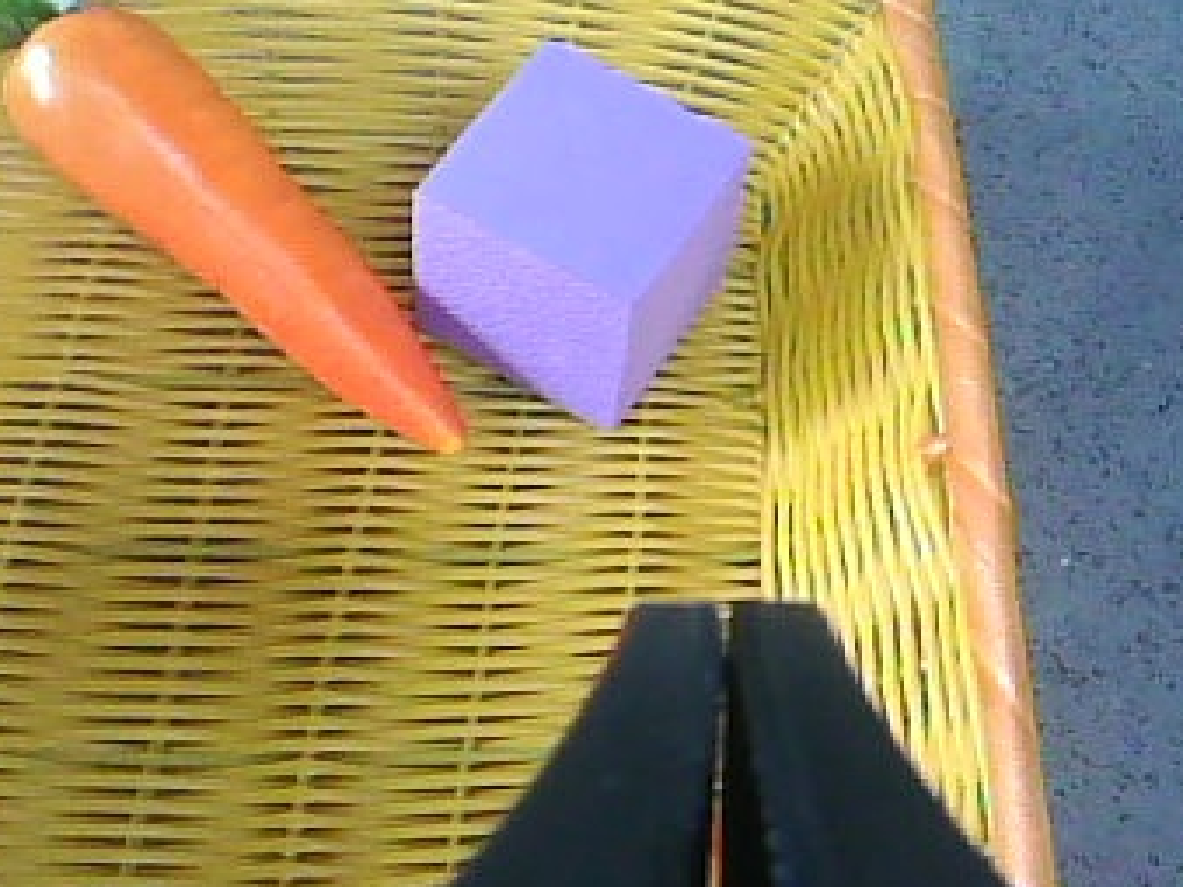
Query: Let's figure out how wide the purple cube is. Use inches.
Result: Side to side, the width of the purple cube is about 2.9 in.
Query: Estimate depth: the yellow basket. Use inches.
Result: From the viewpoint of this photo, the yellow basket is 14.9 in away.
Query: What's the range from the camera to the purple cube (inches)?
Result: The purple cube appears at a camera distance of 15.7 in.
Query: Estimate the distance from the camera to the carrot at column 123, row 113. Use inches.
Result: Seen from the camera, the carrot at column 123, row 113 lies at a depth of 15.9 in.
